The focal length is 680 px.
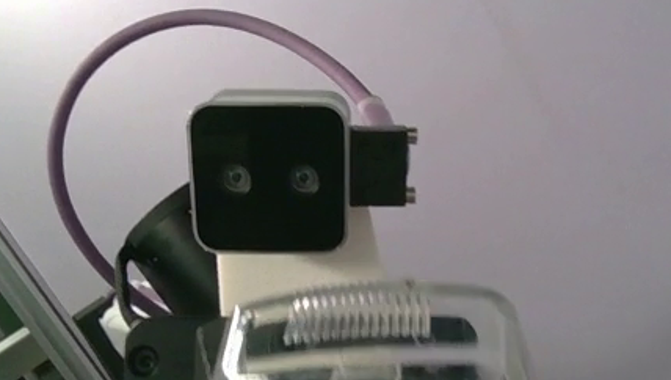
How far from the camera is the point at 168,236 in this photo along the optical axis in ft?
0.840

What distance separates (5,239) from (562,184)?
1.985 feet

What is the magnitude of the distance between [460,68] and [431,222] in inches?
6.53

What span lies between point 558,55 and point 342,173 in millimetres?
571

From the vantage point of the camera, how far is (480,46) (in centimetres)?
69.2

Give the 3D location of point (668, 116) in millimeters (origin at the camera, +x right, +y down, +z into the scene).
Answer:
(359, -78, 694)

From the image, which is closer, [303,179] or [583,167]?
[303,179]

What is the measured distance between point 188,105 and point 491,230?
13.69 inches

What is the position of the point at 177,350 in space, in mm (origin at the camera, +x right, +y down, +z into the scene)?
(-42, 43, 186)

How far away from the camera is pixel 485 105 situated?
70.1cm

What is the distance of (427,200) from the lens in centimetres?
71.9

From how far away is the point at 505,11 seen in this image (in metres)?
0.686

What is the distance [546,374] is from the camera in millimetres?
740

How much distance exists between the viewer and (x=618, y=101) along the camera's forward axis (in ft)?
2.277

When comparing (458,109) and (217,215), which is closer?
(217,215)

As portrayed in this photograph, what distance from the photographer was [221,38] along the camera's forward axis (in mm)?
704

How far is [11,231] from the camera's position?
0.746 meters

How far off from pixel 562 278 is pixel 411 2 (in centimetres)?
33.9

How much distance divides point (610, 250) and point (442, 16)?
0.312 metres

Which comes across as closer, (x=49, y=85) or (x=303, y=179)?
(x=303, y=179)

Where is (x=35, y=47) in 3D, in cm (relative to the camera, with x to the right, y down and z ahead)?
(-30.6, -14.6, 71.6)
